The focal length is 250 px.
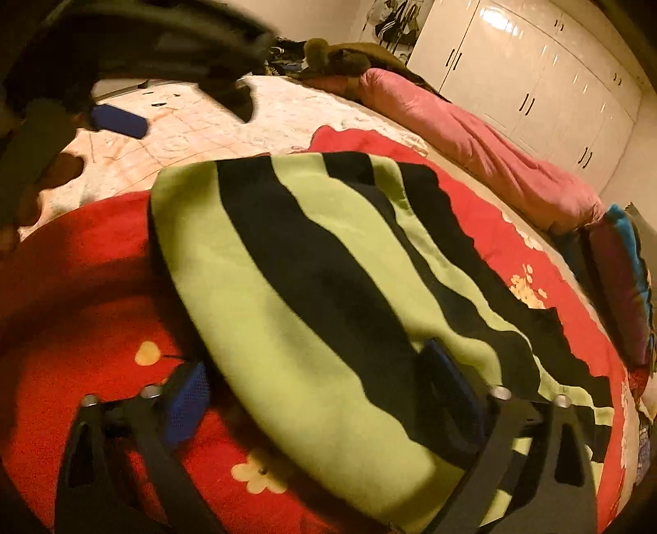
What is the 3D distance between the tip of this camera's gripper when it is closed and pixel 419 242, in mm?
101

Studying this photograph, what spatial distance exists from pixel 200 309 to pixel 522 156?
874 mm

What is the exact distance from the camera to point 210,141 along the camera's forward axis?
257 millimetres

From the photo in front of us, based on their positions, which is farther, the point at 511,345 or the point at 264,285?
the point at 511,345

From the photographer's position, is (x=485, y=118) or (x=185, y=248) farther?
(x=485, y=118)

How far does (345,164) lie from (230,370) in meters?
0.16

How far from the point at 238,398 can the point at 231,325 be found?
0.03 meters

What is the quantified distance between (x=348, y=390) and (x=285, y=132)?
0.36 m

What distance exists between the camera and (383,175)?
0.612ft

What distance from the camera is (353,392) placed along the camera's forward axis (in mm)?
82

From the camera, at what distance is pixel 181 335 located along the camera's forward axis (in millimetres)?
102

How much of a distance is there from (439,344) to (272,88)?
2.428ft

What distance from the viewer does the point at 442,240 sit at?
187 millimetres

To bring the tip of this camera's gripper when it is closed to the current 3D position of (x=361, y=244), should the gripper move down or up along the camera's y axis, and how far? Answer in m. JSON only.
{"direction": "up", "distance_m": 0.050}

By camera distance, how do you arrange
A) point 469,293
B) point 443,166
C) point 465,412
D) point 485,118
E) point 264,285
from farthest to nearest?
point 485,118, point 443,166, point 469,293, point 264,285, point 465,412

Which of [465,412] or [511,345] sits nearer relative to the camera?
[465,412]

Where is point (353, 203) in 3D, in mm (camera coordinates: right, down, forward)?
(17, -41, 150)

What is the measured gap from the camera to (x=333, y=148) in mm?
262

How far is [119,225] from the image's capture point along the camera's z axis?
4.73 inches

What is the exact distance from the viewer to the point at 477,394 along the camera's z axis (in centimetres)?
6.7

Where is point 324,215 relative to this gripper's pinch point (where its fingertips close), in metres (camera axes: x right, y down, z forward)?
(-0.002, -0.068, 0.012)

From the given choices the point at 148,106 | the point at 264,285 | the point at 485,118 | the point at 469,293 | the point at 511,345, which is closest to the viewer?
the point at 264,285

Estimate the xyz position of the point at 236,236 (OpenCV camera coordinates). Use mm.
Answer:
(-43, -16, 116)

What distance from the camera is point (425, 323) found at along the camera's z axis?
0.11 meters

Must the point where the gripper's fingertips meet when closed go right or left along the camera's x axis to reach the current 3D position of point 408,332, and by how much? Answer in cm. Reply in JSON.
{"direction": "right", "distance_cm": 3.6}

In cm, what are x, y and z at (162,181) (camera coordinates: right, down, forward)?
(-8.9, -4.8, 10.9)

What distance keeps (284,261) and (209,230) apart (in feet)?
0.14
